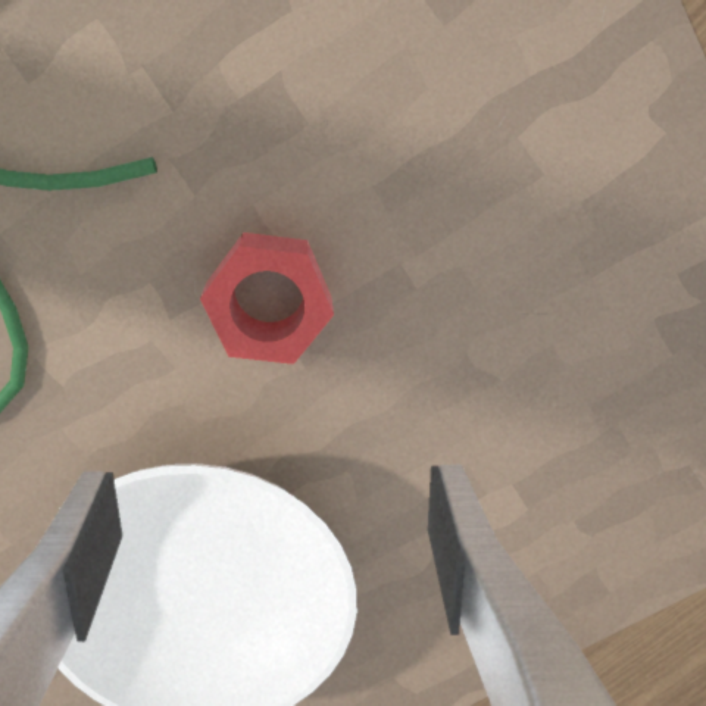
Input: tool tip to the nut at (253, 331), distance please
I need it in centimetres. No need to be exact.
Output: From the fingertips, the distance to the nut at (253, 331) comes to 11 centimetres.
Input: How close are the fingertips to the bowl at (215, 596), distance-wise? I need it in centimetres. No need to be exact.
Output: The bowl at (215, 596) lies roughly 17 centimetres from the fingertips.
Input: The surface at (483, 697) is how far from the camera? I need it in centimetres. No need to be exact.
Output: The surface at (483, 697) has a depth from the camera of 34 centimetres.
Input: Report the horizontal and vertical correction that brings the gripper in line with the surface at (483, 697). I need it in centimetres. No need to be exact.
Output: To point right at the surface at (483, 697), I need to shift 8 centimetres right and 19 centimetres down.
